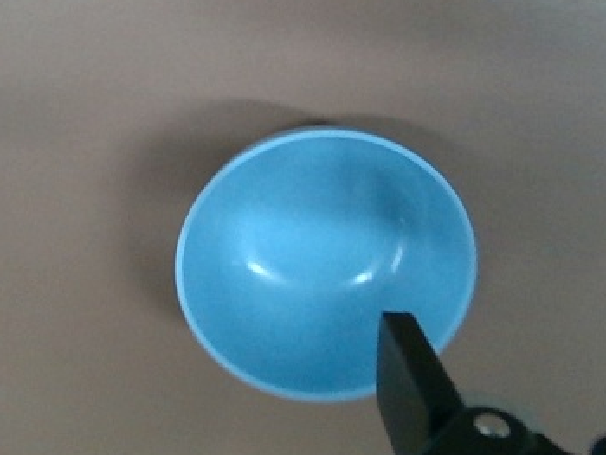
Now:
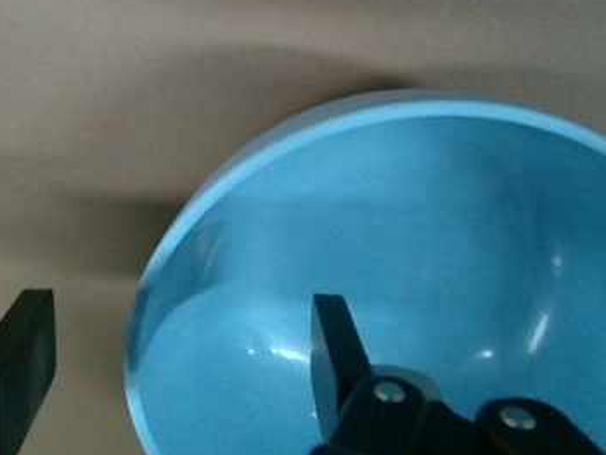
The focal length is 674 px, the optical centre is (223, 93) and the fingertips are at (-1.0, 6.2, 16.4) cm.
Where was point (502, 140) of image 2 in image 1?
[379, 158]
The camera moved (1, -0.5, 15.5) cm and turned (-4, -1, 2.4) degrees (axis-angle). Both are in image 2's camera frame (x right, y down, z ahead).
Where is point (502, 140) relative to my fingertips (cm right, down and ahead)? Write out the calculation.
Match in image 1: (379, 158)
Lens distortion: small
Corrected for the turn = (379, 158) rotated by (4, 1, -2.4) degrees = (392, 104)
Parallax in x = 392 - 502 = -110 px
Pixels from centre = 392 - 223 = 169 px
Depth = (focal length * move right - pixels from centre * move ahead) / parallax = (674 * 1 - 169 * 15.5) / (-110) = (674 - 2619.5) / (-110) = -1945.5 / (-110) = 17.7 cm
Right of the camera = (x - centre x) * depth / focal length = (502 - 223) * 17.7 / 674 = 7.3 cm
Down from the camera = (y - centre y) * depth / focal length = (140 - 93) * 17.7 / 674 = 1.2 cm
Offset = (right, down, depth) - fingertips = (7.3, 1.2, 17.7) - (-1.0, 6.2, 16.4) = (8.3, -5.0, 1.3) cm
Between the fingers? no
